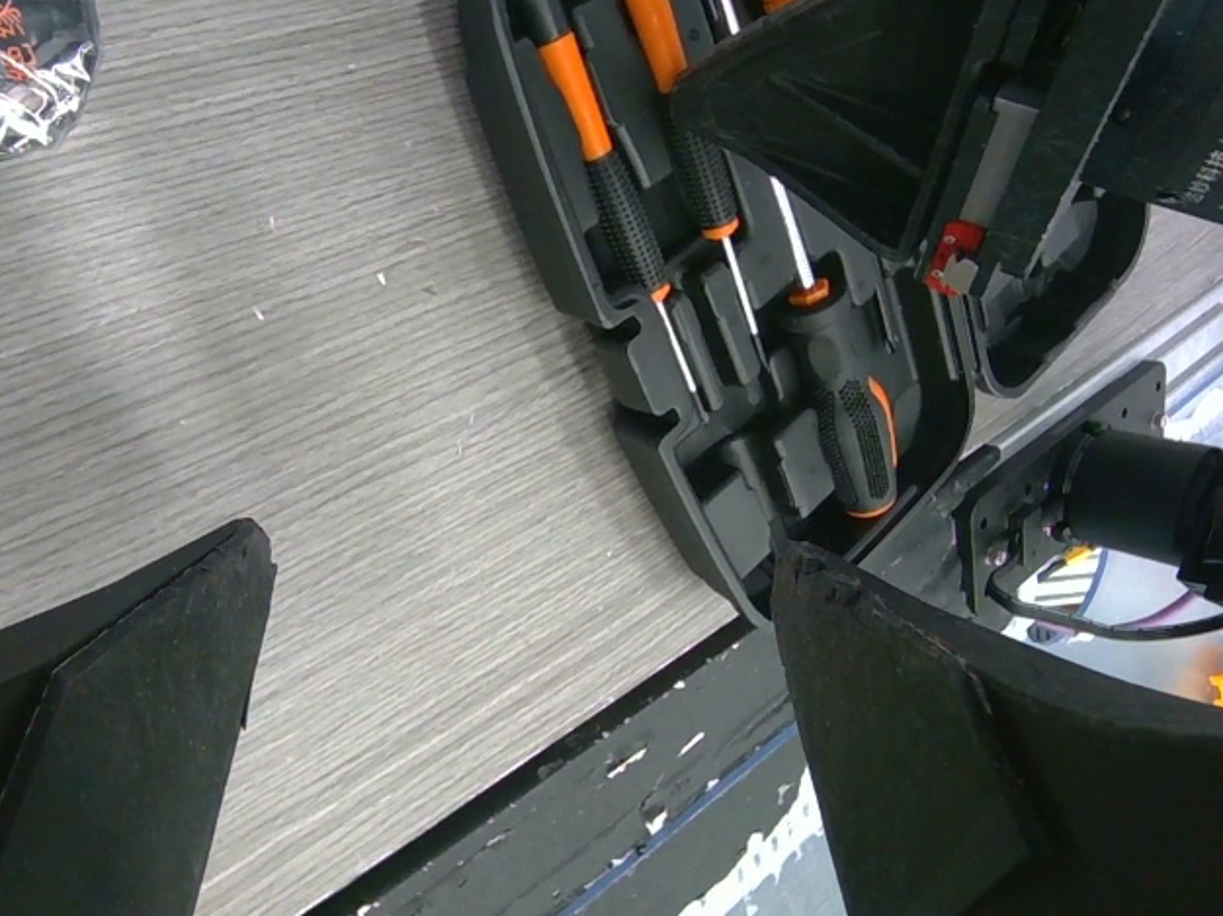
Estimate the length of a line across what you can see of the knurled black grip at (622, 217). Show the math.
True size ≈ 4.0 cm
Opposite edges: (600, 159), (651, 290)
Size in pixels = √((651 - 600)² + (290 - 159)²) = 141 px
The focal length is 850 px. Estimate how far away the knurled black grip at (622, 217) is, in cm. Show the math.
Distance = focal length · true size / size in pixels = 850 · 4.0 / 141 = 24.1 cm
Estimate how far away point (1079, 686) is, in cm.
7.9
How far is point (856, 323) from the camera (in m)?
0.301
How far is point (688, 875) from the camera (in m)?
0.351
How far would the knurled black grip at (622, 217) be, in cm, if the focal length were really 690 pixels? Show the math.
Distance = focal length · true size / size in pixels = 690 · 4.0 / 141 = 19.6 cm
